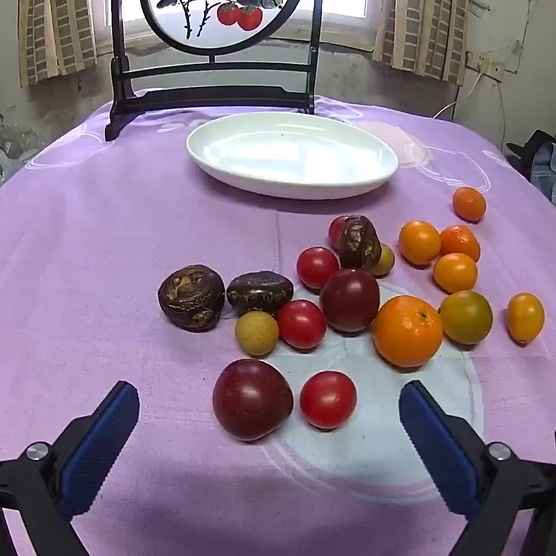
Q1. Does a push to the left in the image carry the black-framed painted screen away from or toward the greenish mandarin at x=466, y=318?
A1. away from

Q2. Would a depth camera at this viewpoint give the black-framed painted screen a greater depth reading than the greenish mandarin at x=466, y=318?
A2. yes

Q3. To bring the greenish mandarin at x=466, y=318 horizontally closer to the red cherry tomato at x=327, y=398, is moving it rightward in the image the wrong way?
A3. yes

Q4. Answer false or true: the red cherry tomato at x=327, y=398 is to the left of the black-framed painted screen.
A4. false

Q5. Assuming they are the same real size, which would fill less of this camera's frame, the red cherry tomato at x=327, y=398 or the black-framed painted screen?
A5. the black-framed painted screen

